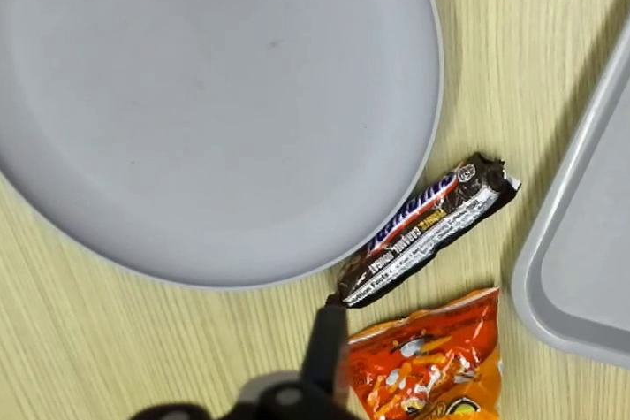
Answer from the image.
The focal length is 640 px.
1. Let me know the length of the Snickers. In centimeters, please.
Roughly 12 centimeters at its longest.
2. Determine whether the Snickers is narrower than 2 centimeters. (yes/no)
no
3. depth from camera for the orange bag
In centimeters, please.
I'd say 40 centimeters.
